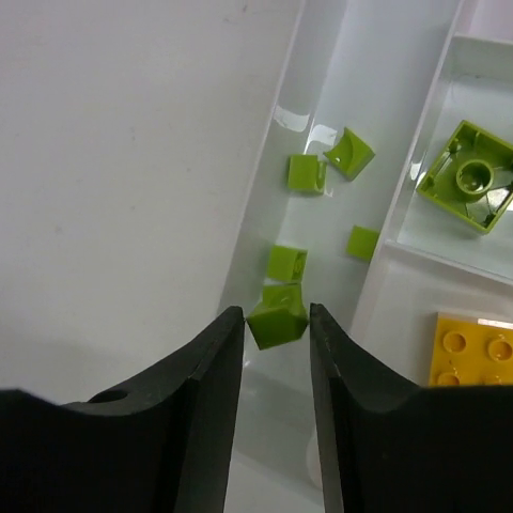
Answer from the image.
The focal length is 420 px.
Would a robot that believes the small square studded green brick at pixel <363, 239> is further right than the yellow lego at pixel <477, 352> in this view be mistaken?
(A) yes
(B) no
A
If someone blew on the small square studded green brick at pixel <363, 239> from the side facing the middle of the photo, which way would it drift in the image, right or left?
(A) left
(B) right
B
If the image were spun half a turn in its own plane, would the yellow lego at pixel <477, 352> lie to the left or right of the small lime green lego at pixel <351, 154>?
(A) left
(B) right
A
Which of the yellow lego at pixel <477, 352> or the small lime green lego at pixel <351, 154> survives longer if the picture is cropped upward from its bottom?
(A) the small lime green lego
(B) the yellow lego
A
